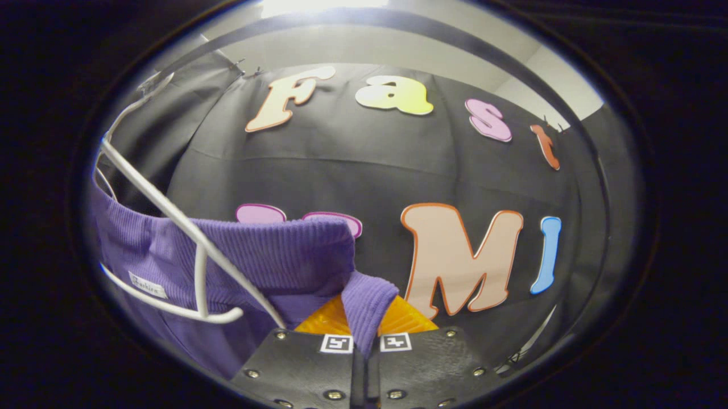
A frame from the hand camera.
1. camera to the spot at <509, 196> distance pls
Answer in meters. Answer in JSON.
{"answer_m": 0.369}
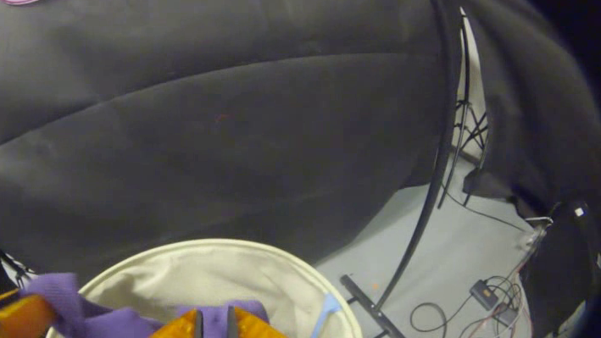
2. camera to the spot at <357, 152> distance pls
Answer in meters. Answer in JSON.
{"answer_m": 0.636}
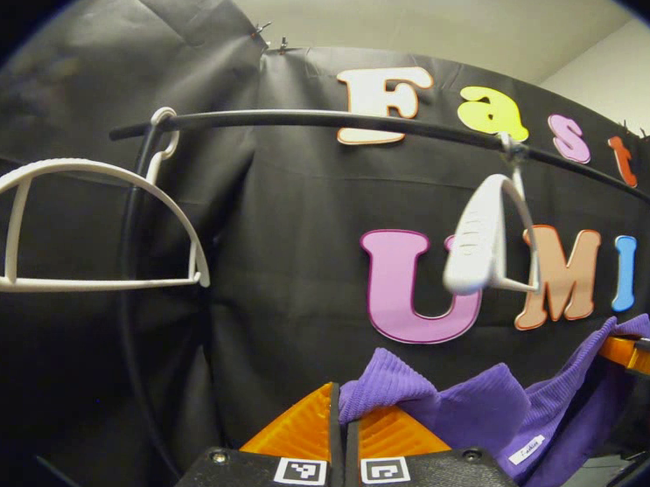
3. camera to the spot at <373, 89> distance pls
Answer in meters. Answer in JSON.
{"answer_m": 0.650}
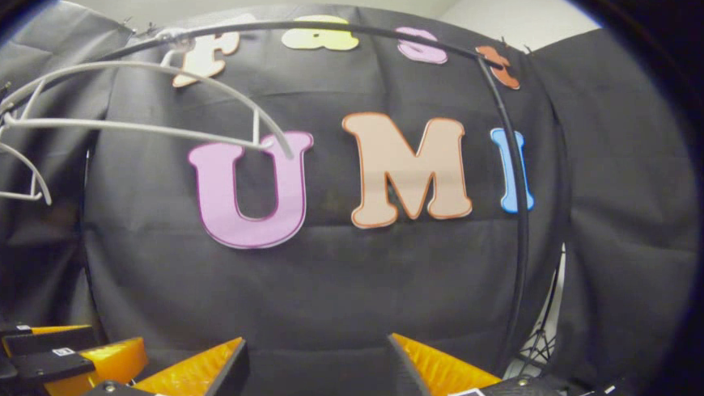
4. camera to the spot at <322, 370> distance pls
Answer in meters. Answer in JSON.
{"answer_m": 0.501}
